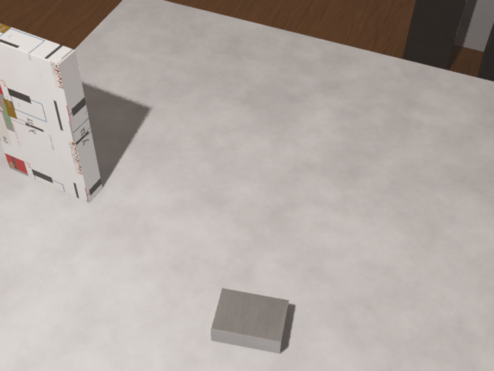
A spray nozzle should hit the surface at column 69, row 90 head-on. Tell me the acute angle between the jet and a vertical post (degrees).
About 90°.
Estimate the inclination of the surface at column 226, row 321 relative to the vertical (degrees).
About 90°.
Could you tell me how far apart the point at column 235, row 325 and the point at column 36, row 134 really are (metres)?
About 0.271 m.
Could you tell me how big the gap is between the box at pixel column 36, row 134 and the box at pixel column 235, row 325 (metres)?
About 0.182 m.
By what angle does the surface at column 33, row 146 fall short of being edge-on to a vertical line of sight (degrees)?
About 0°.
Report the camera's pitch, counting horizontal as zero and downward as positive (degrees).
About 47°.
